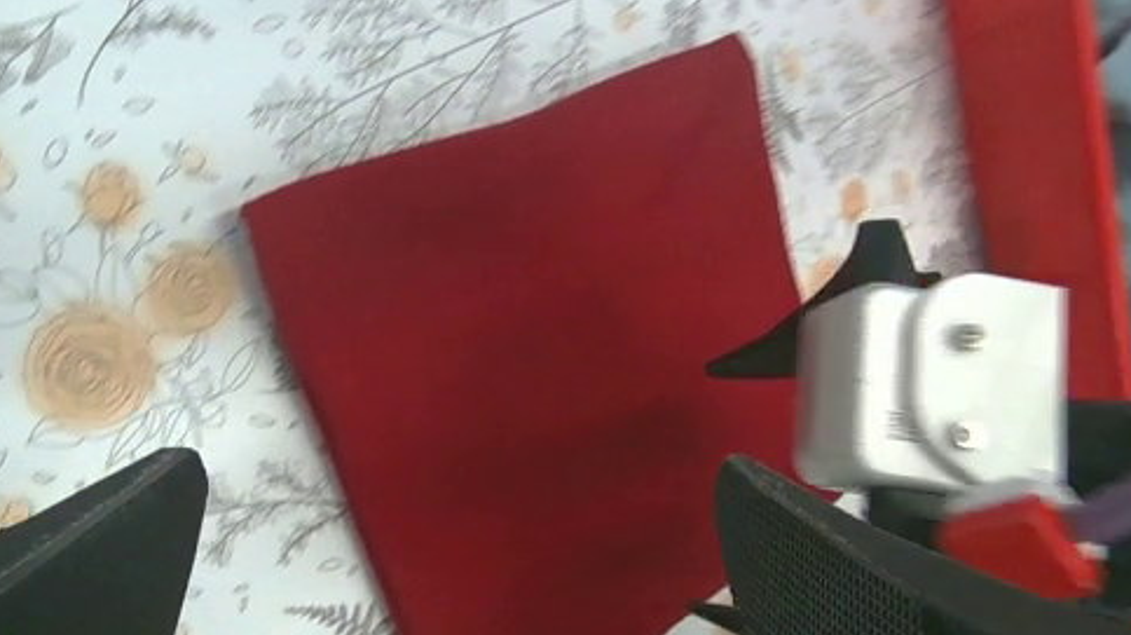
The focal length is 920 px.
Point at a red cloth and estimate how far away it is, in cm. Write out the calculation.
Location: (502, 301)
Opposite edges: (491, 130), (661, 634)
Size in the image = √((661 - 491)² + (634 - 130)²) = 532 px
Actual size ≈ 22.6 cm
Depth = focal length · actual size / size in the image = 920 · 22.6 / 532 = 39.1 cm
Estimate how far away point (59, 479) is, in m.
0.287
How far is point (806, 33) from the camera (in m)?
0.463
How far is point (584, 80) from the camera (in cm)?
39.0
